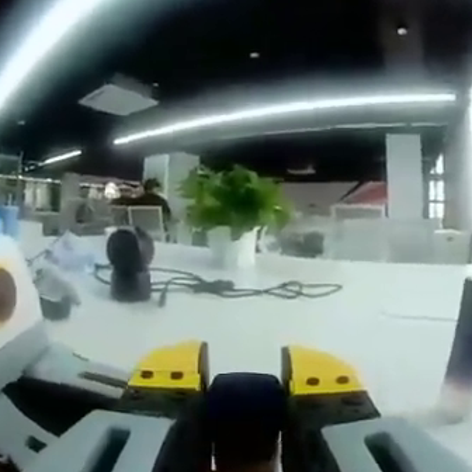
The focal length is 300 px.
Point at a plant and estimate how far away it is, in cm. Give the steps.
Position in the image: (245, 201)
Edge pixels: (190, 204), (286, 200)
Span in pixels = √((286 - 190)² + (204 - 200)²) = 96 px
True span ≈ 29.2 cm
Depth = focal length × true span / span in pixels = 300 × 29.2 / 96 = 91.2 cm
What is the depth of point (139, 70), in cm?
334.8
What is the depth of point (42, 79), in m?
3.096
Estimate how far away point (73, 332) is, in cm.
32.4
